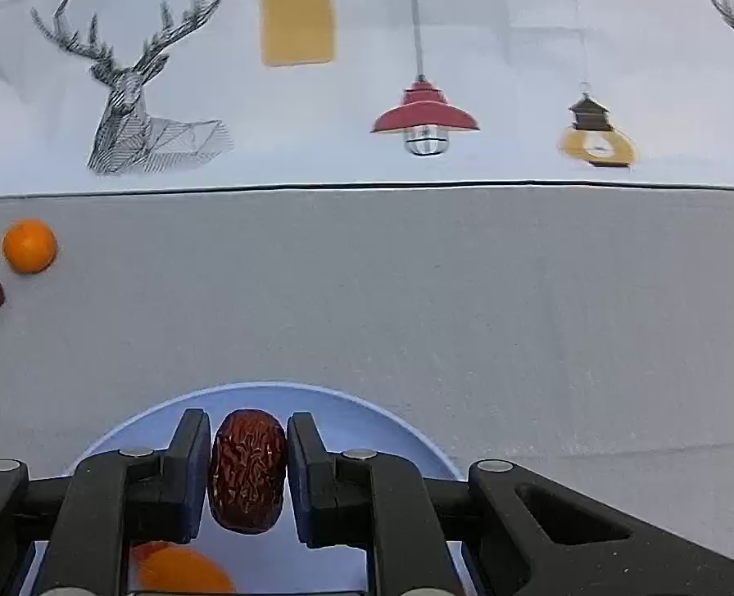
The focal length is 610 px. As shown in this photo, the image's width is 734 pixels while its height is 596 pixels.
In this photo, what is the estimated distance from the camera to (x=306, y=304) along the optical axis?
354 millimetres

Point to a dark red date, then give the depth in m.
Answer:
[249, 469], 0.124 m

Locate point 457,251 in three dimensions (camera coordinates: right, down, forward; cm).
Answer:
(5.7, -2.8, 38.0)

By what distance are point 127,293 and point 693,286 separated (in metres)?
0.36

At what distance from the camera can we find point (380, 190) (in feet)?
1.39

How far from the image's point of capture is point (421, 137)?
1.470 ft

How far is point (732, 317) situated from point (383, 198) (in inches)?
9.70

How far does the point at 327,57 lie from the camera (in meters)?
0.47

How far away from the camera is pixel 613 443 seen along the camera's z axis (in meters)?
0.28

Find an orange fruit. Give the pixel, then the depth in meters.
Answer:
(182, 571), 0.213 meters

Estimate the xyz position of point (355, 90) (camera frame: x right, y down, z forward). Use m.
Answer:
(-0.006, -0.163, 0.467)

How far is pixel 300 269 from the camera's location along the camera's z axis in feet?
1.23

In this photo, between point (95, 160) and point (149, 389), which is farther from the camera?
point (95, 160)

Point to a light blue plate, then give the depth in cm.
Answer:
(370, 426), 27.4 cm

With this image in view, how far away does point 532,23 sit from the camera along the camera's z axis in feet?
1.49

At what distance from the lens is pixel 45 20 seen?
0.47 meters

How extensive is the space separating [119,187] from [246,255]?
0.458 feet

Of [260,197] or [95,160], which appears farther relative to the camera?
[95,160]

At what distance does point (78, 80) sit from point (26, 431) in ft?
1.14

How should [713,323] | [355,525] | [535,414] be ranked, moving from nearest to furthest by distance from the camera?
[355,525], [535,414], [713,323]
